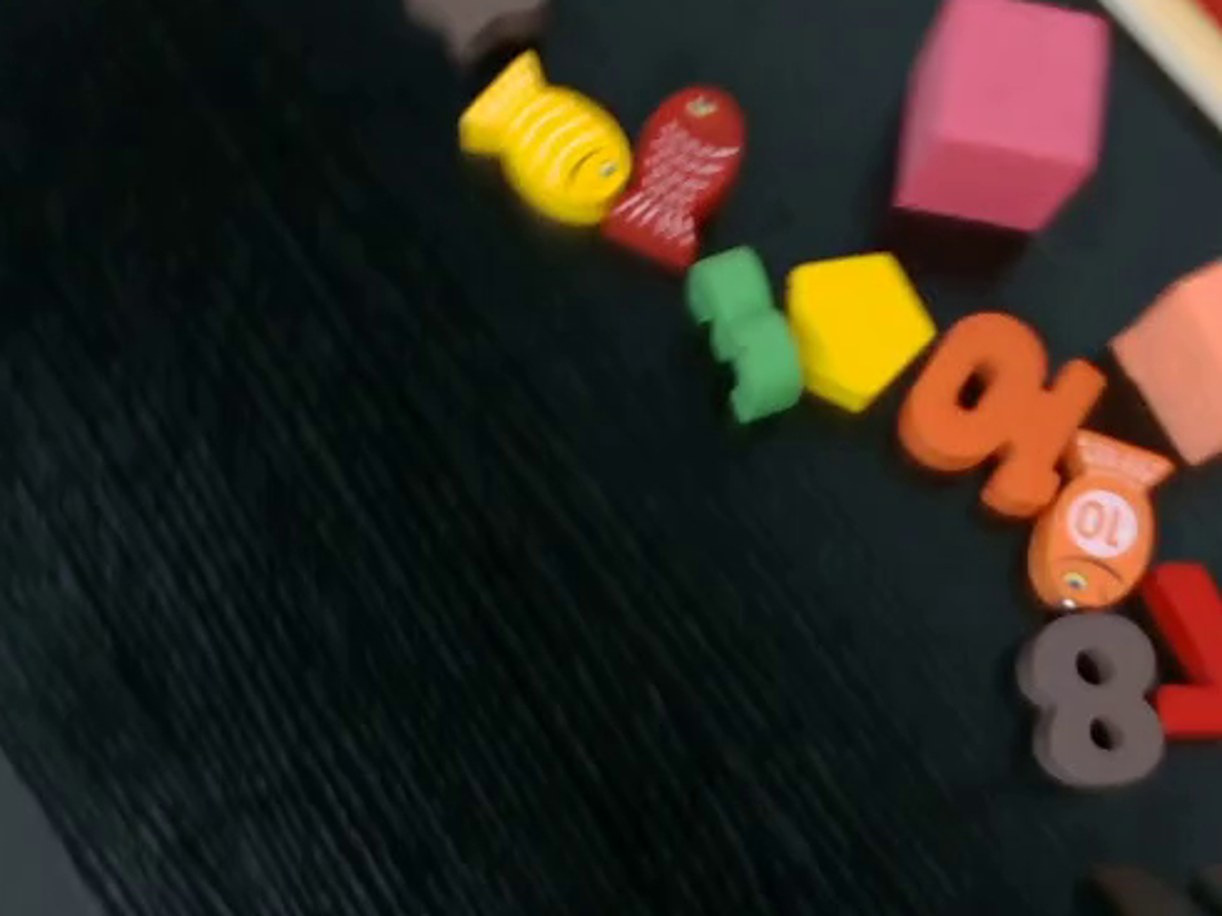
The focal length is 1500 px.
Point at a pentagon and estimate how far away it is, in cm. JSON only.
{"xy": [859, 327], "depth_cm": 34.4}
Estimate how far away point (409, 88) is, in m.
0.364
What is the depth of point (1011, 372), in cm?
34.8
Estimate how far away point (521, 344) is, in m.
0.351
